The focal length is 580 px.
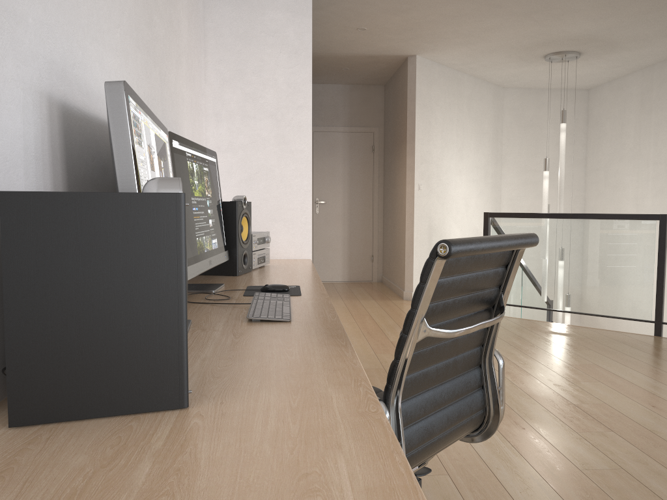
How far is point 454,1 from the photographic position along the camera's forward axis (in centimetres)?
464

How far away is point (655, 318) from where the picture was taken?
4744 mm

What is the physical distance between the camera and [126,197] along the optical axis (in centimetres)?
82

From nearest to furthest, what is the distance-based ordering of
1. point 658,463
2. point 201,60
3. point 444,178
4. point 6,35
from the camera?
point 6,35 < point 658,463 < point 201,60 < point 444,178

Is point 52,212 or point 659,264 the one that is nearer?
point 52,212

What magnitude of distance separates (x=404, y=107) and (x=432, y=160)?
0.68 metres

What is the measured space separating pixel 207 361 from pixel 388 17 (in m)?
4.56

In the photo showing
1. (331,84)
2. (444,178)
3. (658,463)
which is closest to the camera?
(658,463)

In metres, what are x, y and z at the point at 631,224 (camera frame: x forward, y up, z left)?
(4.84, 0.22, -2.50)

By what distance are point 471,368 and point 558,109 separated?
748cm

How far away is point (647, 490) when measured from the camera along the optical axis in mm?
2161

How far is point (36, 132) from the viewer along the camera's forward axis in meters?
1.04

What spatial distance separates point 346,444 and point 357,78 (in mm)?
7143

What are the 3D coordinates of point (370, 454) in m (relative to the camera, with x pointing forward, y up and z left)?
(0.72, -0.25, -0.05)

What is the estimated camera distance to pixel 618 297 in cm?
494

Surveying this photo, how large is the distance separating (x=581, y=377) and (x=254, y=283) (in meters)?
2.36

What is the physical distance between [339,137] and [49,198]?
7.24m

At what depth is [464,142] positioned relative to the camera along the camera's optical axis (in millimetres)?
7205

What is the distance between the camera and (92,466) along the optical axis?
683 mm

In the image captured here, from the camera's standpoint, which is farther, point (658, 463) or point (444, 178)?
point (444, 178)

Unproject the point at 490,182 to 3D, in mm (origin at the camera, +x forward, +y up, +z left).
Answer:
(7843, 915, -2136)

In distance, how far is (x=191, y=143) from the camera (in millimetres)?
2030

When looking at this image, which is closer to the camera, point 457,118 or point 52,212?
point 52,212
